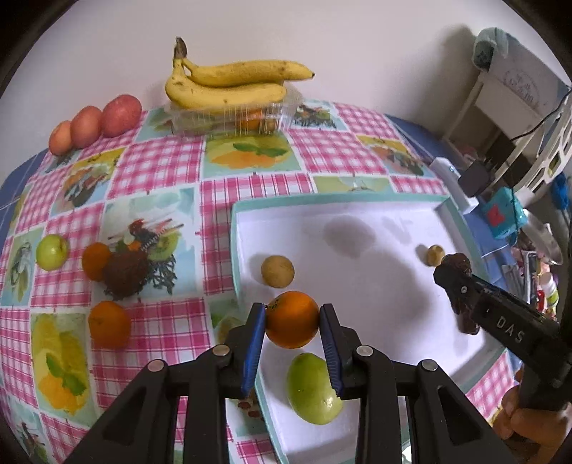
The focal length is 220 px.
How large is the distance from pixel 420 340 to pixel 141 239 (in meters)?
0.289

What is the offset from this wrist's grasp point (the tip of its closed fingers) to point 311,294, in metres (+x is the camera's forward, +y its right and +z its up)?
(0.049, 0.018, -0.002)

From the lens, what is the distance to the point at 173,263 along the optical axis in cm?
17.5

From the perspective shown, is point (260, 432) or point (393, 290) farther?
point (393, 290)

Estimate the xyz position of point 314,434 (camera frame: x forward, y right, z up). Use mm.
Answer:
(126, 19, -143)

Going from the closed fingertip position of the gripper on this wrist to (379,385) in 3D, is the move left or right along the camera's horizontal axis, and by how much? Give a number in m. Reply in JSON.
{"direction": "right", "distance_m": 0.029}

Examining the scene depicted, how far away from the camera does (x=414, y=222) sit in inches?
9.59

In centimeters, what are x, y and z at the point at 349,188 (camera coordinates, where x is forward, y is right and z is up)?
(24.3, 7.0, 7.3)

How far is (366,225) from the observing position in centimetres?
22.5

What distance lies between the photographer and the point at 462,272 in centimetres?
13.5

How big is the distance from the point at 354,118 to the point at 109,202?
42.9cm

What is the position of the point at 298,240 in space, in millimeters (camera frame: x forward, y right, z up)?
(202, 8, 10)

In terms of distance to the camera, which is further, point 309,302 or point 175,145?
point 175,145

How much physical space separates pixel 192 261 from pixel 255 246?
58mm

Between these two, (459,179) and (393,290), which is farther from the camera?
(459,179)

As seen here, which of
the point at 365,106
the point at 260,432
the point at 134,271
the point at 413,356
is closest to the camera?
the point at 260,432

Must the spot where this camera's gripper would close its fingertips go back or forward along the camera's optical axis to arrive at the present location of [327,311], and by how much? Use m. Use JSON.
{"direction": "back", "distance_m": 0.021}

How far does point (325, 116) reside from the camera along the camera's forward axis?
34.3 cm

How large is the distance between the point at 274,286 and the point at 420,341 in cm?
15.2

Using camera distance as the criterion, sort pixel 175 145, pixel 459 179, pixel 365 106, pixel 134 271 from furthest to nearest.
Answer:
pixel 365 106 → pixel 459 179 → pixel 175 145 → pixel 134 271

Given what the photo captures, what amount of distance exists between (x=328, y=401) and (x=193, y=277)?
0.461ft

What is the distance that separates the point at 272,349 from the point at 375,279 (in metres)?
0.114

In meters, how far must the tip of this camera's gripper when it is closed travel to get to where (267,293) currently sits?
0.047

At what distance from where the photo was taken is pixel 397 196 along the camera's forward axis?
0.741 ft

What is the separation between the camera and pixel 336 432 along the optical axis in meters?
0.128

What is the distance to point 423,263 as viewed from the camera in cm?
21.6

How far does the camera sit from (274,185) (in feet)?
0.741
